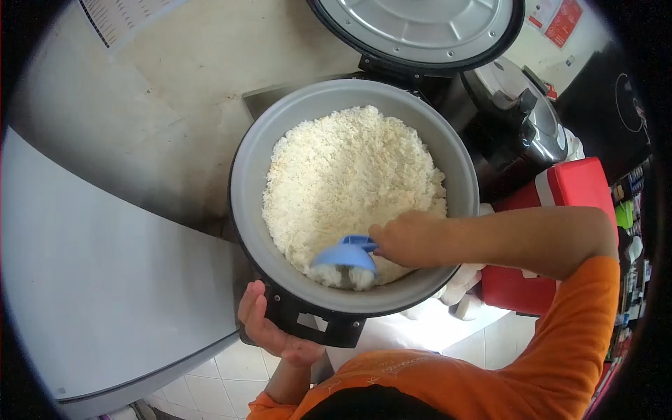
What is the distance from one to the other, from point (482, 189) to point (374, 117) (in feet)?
0.984

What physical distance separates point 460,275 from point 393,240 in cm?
36.7

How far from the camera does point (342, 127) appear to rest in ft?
1.280

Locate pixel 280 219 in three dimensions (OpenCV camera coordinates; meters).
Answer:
(-0.076, 0.013, 0.346)

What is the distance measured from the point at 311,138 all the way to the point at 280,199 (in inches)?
5.08

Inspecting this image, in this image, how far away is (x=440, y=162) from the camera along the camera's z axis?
34.4 centimetres

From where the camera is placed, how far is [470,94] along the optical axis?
339 mm

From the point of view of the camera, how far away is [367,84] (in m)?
0.322

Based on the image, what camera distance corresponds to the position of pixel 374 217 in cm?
42.2

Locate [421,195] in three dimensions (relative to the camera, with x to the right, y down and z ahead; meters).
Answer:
(0.157, -0.028, 0.337)

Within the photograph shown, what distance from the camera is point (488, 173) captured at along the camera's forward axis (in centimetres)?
37.6

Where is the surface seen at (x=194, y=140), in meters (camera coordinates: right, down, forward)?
(-0.443, -0.236, 0.591)

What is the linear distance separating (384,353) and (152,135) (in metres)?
0.882

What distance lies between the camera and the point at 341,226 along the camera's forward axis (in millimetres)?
431

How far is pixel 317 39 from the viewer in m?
0.379

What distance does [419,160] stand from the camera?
0.339 m
